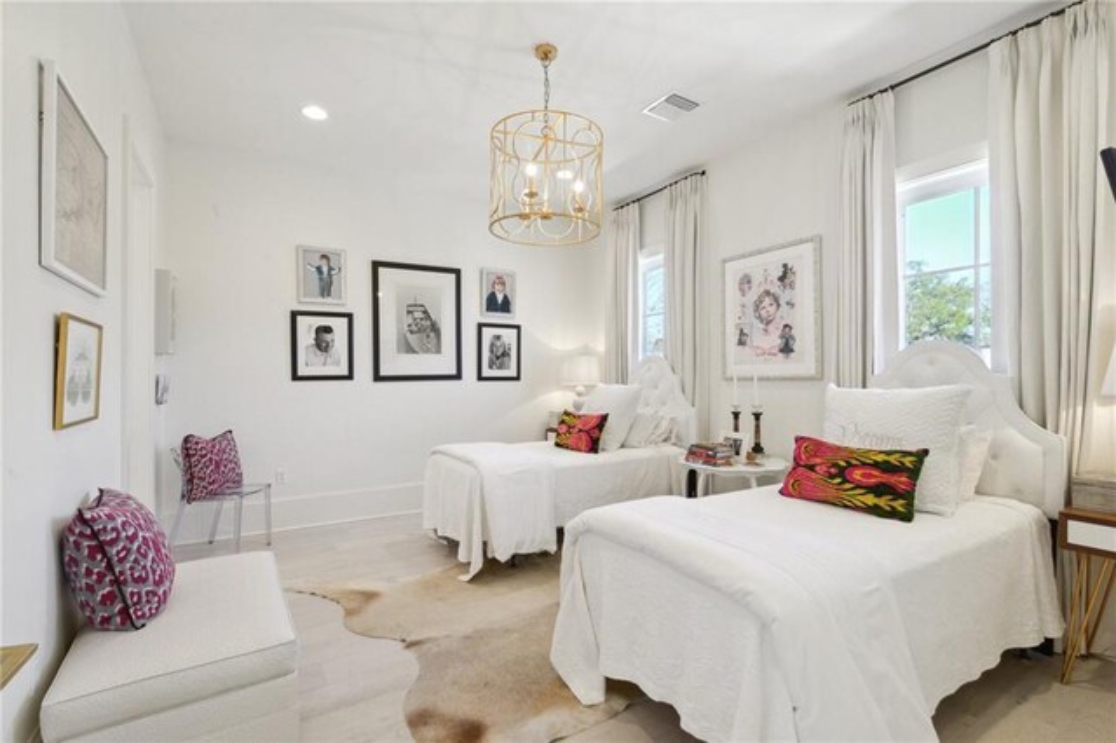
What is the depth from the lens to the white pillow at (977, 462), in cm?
232.2
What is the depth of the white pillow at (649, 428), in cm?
405.9
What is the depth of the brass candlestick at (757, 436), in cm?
342.2
